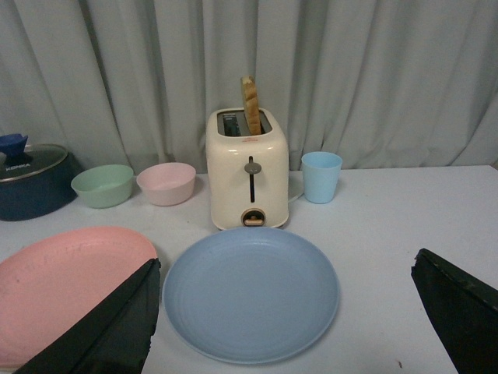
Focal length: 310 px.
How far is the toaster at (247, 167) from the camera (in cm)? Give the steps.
Actual size: about 12.5 cm
Endpoints: (207, 169), (287, 166)
Size in pixels = sqrt((287 - 207)^2 + (169 - 166)^2) = 80 px
Depth = focal length * actual size / size in pixels = 310 * 12.5 / 80 = 48.4 cm
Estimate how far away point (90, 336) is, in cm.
6.7
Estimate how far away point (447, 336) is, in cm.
8.6
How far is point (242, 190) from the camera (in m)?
0.47
